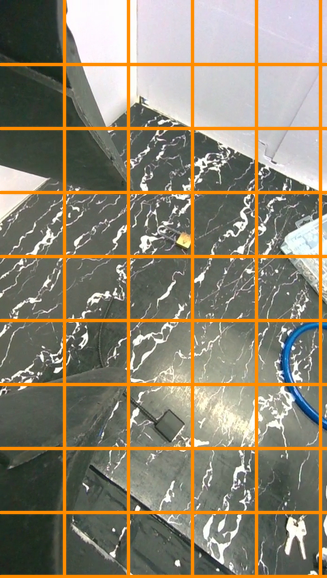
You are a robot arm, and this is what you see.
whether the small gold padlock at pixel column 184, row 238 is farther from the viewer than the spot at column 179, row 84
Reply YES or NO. NO.
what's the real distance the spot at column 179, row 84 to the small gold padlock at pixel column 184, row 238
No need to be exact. Estimated: 40 centimetres.
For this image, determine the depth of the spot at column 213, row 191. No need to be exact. About 65 centimetres.
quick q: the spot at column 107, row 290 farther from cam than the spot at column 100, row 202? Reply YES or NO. NO.
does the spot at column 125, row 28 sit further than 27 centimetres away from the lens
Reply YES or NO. YES.
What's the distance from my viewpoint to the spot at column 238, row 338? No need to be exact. Its depth is about 51 centimetres.
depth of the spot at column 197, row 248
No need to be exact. It's roughly 58 centimetres from the lens.
